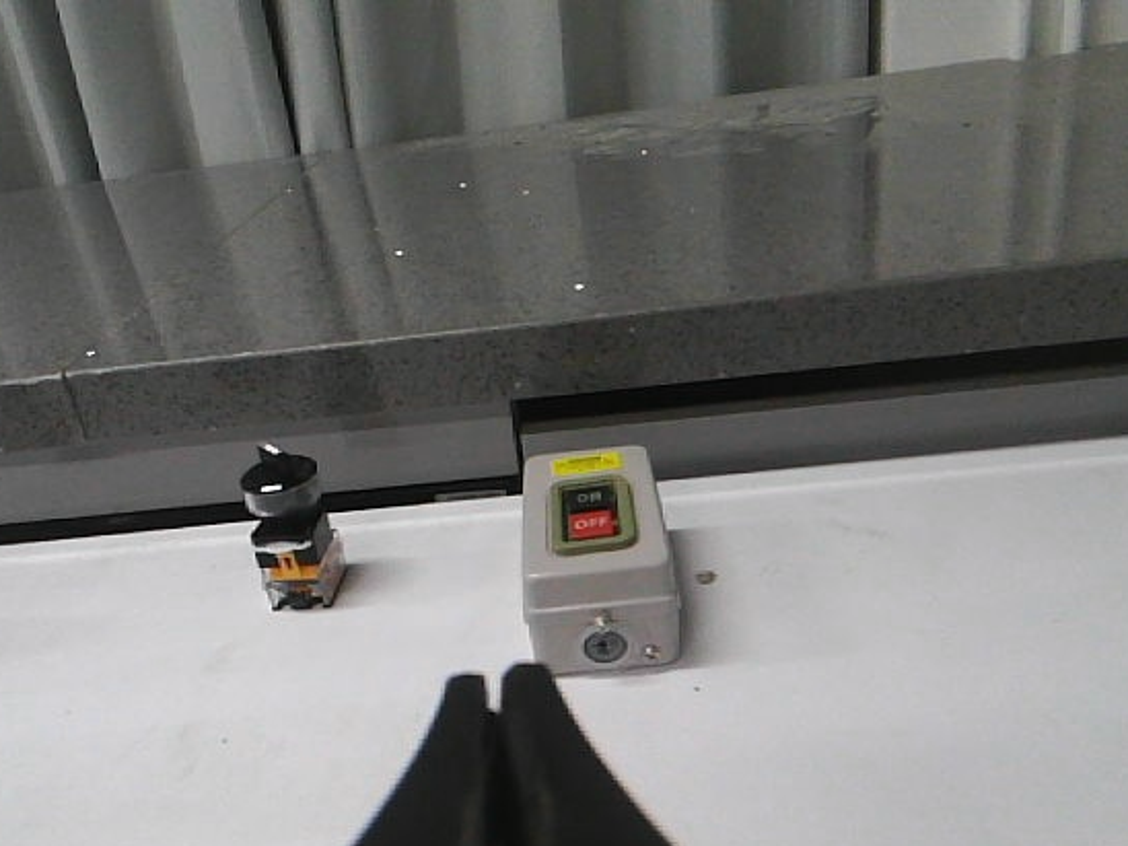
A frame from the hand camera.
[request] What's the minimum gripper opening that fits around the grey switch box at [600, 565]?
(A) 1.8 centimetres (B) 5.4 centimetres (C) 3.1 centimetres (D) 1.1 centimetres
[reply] (B) 5.4 centimetres
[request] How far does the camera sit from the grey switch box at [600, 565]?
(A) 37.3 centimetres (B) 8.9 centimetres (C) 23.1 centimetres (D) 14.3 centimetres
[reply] (A) 37.3 centimetres
